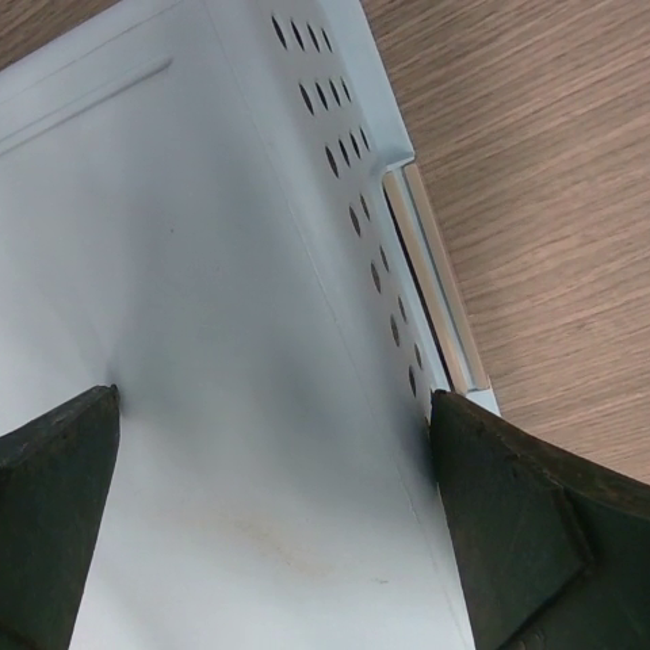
Q: can u tell if the large white plastic basket near (117, 226) is left or right of gripper
A: Left
Q: What is the depth gap between the gripper fingertips and the large white plastic basket near (117, 226), along the approach direction only?
A: 16 mm
